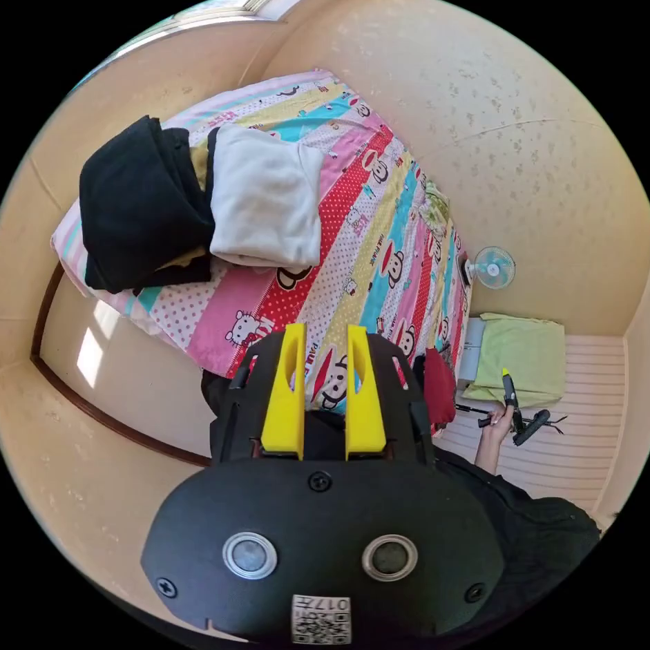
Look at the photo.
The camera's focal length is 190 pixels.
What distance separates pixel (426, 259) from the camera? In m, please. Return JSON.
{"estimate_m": 1.008}
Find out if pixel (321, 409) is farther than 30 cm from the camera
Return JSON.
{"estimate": true}
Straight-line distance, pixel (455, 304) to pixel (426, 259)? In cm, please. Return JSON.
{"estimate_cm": 50.8}
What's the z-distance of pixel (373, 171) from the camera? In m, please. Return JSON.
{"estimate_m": 0.746}
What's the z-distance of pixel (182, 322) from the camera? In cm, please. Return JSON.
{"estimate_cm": 36.7}
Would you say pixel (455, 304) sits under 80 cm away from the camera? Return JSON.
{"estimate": false}
